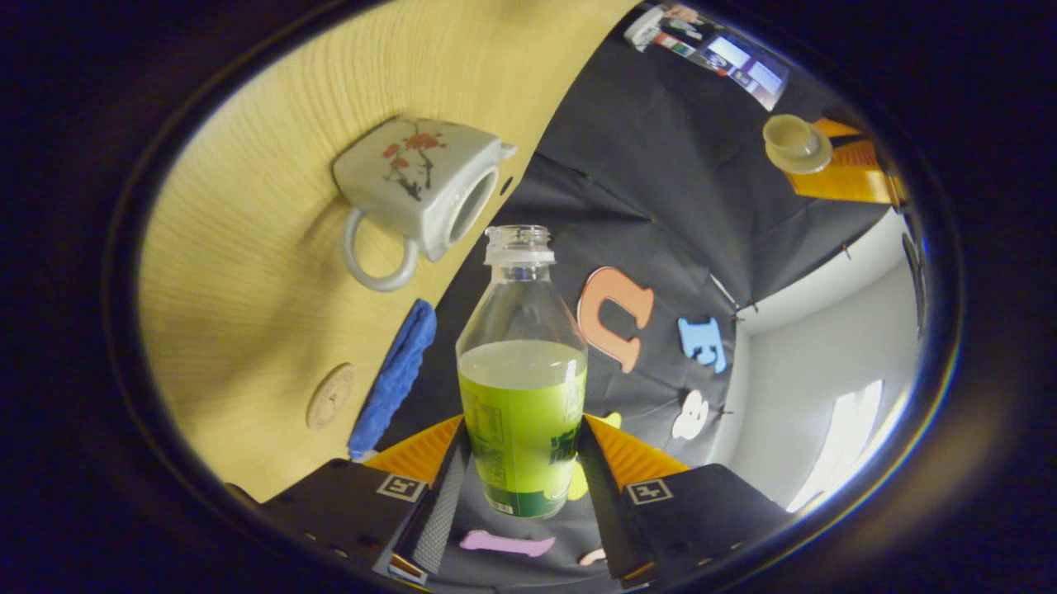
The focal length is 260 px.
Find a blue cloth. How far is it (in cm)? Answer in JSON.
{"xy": [398, 374], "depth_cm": 45.2}
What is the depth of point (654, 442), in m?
0.79
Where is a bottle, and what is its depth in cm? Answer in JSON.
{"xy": [523, 345], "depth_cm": 10.8}
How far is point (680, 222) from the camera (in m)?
0.94
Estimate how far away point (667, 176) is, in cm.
74.5
